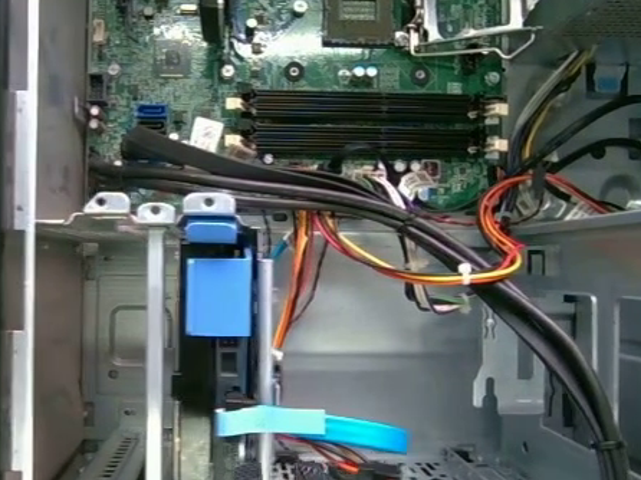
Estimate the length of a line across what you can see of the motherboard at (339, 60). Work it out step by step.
Real size: about 24.6 cm
Edges: (89, 60), (502, 60)
Size in the image = 502 - 89 = 413 px
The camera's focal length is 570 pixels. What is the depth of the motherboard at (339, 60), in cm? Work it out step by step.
Distance = focal length * real size / size in the image = 570 * 24.6 / 413 = 34.0 cm
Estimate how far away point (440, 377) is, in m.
0.355
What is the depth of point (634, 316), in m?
0.292
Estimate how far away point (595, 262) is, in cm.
25.3
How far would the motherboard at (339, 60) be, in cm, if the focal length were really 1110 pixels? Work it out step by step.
Distance = focal length * real size / size in the image = 1110 * 24.6 / 413 = 66.1 cm
